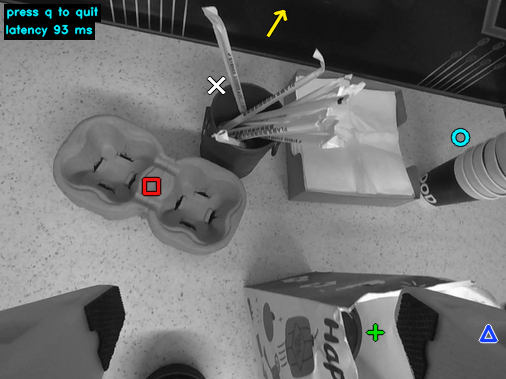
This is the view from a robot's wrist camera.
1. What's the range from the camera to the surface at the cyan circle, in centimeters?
64.4 centimetres
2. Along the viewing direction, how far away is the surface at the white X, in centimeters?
50.8 centimetres
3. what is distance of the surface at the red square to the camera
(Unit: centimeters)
34.8 centimetres
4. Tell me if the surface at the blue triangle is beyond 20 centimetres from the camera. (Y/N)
N
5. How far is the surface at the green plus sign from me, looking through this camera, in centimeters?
35.0 centimetres
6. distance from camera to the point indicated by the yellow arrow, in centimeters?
48.9 centimetres
